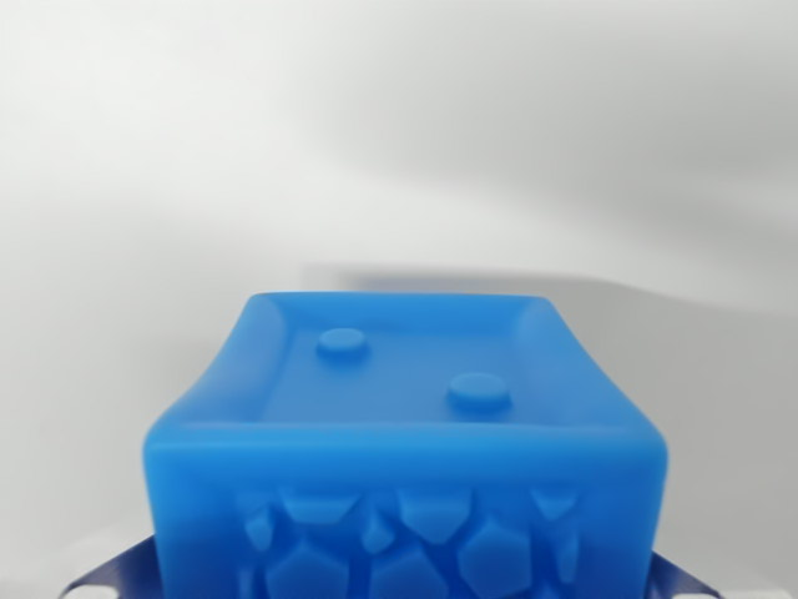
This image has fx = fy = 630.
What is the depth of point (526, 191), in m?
0.13
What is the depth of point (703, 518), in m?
0.15
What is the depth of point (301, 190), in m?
0.13
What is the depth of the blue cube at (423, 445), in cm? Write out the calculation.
Real size: about 5.8 cm
Edges: (146, 445), (663, 445)
Size in the image = 663 - 146 = 517 px
Depth = focal length * real size / size in the image = 630 * 5.8 / 517 = 7.1 cm
